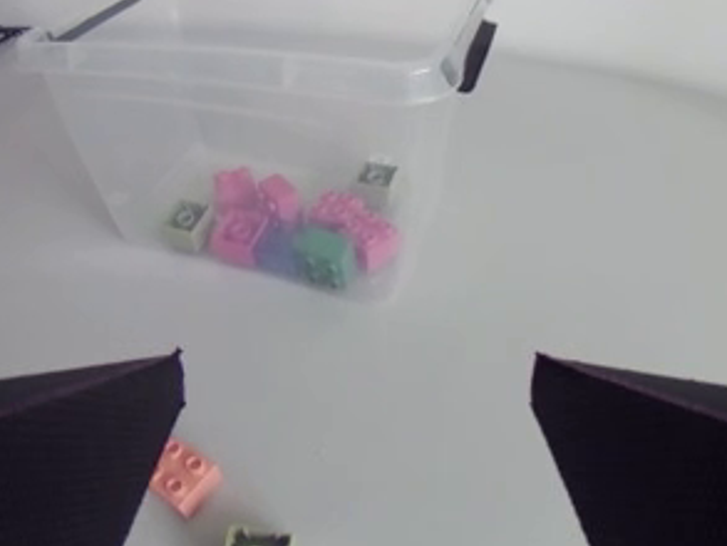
Tell me how far into the scene the spot at (646, 544) sits, measured from the camera.
[A] 6.6 cm [B] 3.2 cm
A
Tell me how far into the scene the orange brick located at (184, 477) sits, measured from the camera.
[A] 18.2 cm [B] 27.0 cm [C] 40.1 cm [D] 12.3 cm
B
Tell me how far into the scene the spot at (361, 229) sits, measured from the camera.
[A] 32.6 cm [B] 57.9 cm
A
Tell me how far into the scene the container located at (266, 83) sits, measured from the camera.
[A] 24.7 cm [B] 12.0 cm [C] 5.9 cm
A
Tell me how far into the scene the spot at (554, 13) sits, measured from the camera.
[A] 35.6 cm [B] 101.9 cm [C] 172.6 cm [D] 60.2 cm
D
Tell me how far into the scene the spot at (28, 395) sits, measured from the camera.
[A] 6.1 cm [B] 25.7 cm [C] 12.5 cm
A
Can you tell me whether the spot at (648, 539) or the spot at (100, 264) is closer to the camera?
[A] the spot at (100, 264) [B] the spot at (648, 539)
B
How far are the orange brick located at (184, 477) and the container located at (266, 83) from each other?
[A] 53.3 cm [B] 12.4 cm [C] 20.2 cm [D] 32.8 cm
C
